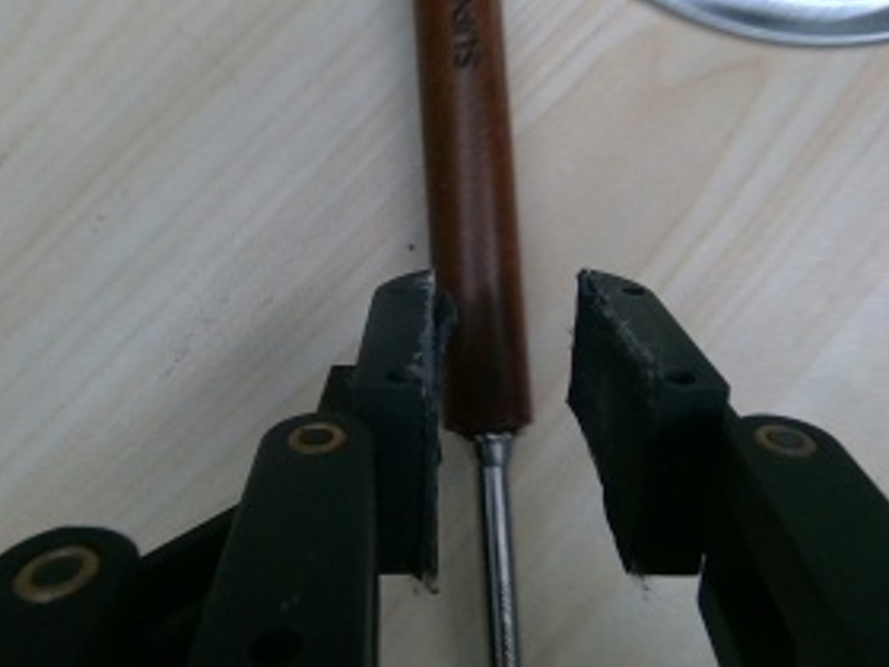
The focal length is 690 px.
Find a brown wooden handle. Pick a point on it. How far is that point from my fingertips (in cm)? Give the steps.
Where the fingertips would meet: pixel (506, 331), depth: about 11.4 cm
Brown wooden handle: pixel (458, 20), depth: about 13.7 cm
Ahead = object depth - fingertip depth = 13.7 - 11.4 = 2.3 cm
Right of the fingertips: about -0.7 cm
Down from the fingertips: about -6.0 cm
Total distance = sqrt(ahead^2 + right^2 + down^2) = sqrt(2.3^2 + (-0.7)^2 + (-6.0)^2) = 6.5 cm
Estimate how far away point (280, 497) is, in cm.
6.1
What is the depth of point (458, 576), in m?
0.137
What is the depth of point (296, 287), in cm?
14.3
